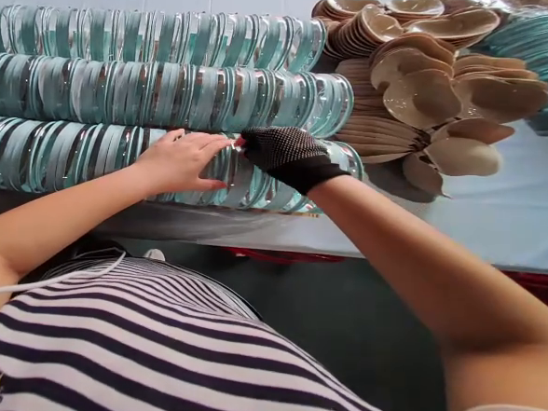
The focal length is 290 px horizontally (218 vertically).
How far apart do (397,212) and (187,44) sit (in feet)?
1.532

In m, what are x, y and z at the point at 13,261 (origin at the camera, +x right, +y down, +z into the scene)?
(-0.239, 0.084, 0.238)

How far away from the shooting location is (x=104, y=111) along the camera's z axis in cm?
40.9

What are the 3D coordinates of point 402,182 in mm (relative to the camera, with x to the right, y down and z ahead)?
(273, -85, 878)

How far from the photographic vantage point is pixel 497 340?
338 millimetres

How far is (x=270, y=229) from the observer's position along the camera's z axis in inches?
27.89

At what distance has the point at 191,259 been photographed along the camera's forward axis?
1.369 metres

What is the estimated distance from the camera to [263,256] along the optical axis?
1.364m

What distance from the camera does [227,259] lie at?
1.457m

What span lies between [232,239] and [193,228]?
9.4 centimetres

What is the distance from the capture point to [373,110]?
78.4 centimetres

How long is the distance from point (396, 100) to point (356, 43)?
20.0 centimetres

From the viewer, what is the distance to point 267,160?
0.404 meters

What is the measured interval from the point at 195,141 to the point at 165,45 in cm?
28.6

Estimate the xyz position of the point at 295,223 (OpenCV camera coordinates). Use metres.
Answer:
(0.036, 0.048, 0.738)

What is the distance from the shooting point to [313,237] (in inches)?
29.09
